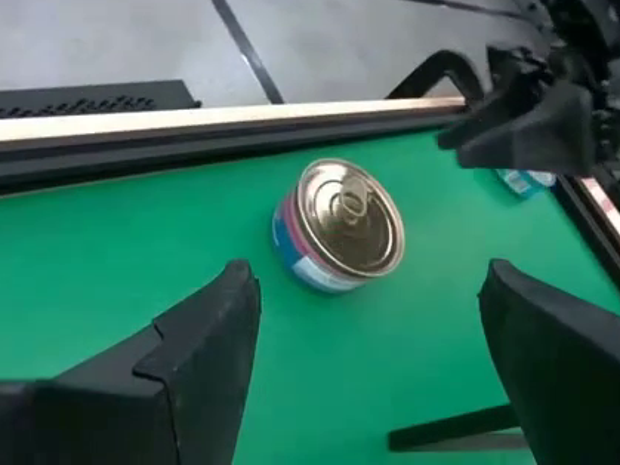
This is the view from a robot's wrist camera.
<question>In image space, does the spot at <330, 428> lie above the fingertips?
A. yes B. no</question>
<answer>B</answer>
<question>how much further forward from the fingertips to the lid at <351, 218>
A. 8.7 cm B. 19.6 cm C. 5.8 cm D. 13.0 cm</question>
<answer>B</answer>
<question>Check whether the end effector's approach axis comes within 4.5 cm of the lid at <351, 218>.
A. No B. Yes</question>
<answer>A</answer>
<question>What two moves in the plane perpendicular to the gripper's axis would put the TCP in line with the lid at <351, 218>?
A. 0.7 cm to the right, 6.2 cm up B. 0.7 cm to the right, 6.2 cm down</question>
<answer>B</answer>
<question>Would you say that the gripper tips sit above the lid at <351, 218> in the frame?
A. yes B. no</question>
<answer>B</answer>
